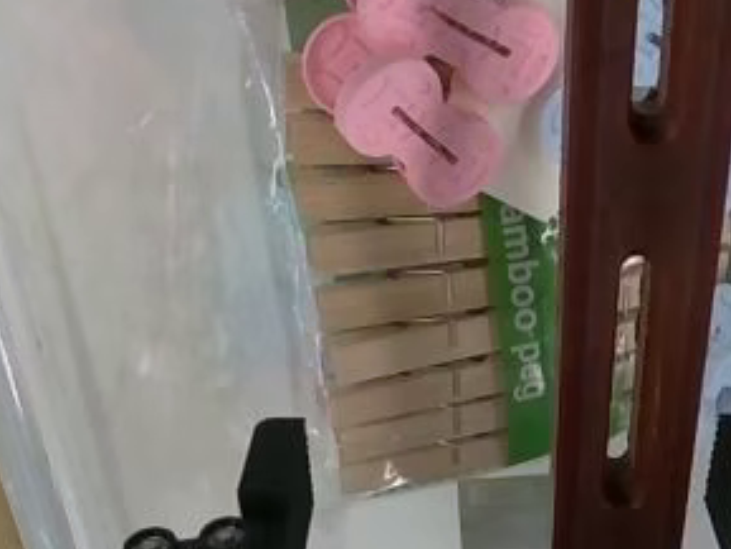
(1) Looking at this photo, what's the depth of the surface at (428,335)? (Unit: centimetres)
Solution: 28.2 cm
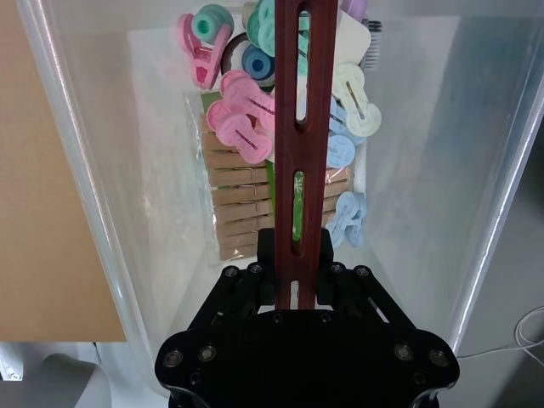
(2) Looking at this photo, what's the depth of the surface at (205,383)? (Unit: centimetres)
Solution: 9.9 cm
